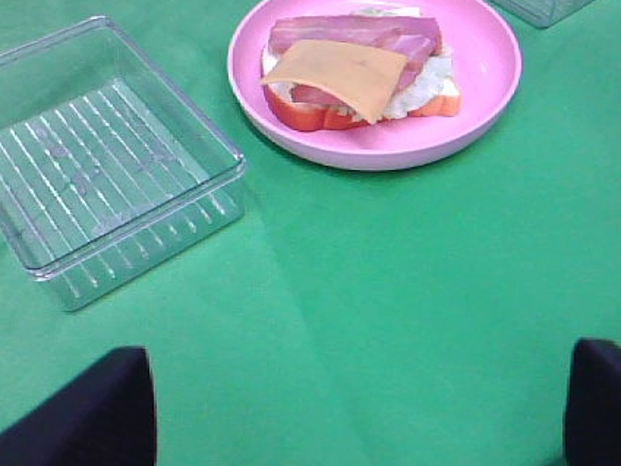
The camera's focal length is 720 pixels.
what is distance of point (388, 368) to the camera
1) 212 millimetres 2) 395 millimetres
2
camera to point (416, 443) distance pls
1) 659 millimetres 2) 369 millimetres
2
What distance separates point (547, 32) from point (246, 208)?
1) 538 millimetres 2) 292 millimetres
2
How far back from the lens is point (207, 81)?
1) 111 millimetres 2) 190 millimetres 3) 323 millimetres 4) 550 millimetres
4
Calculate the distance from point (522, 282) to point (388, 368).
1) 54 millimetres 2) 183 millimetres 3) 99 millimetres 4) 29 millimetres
3
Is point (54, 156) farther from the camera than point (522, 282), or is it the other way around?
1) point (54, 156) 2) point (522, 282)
1
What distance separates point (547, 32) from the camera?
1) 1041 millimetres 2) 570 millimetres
2
